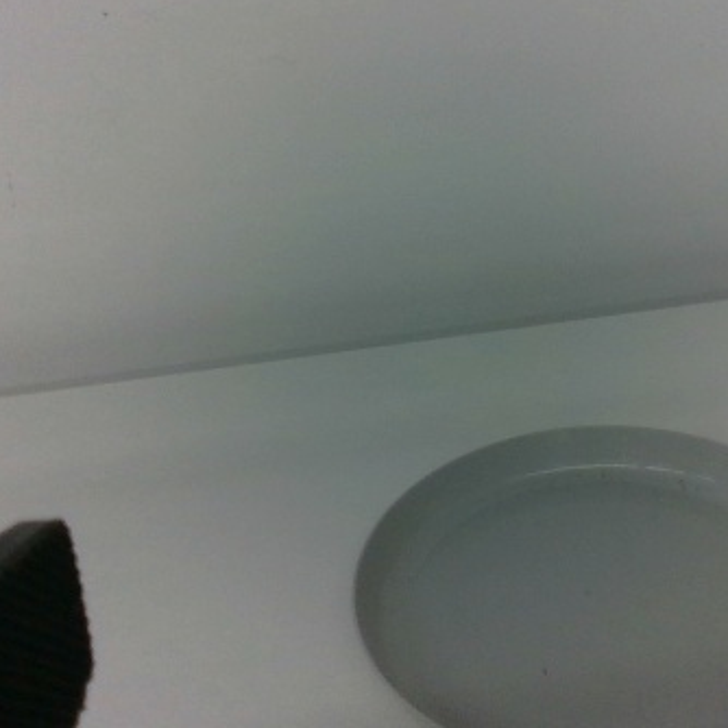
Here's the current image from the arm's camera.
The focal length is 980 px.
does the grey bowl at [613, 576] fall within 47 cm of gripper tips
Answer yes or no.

Yes

